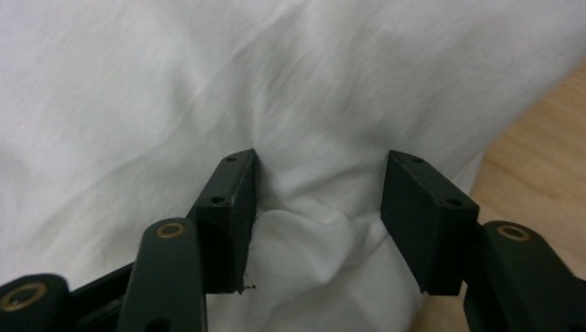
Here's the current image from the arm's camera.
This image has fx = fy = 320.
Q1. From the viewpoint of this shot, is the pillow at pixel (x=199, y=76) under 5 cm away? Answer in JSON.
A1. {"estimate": false}

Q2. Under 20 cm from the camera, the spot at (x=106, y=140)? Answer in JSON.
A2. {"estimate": true}

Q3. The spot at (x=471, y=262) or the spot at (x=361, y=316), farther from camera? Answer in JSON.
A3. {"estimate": "spot at (x=361, y=316)"}

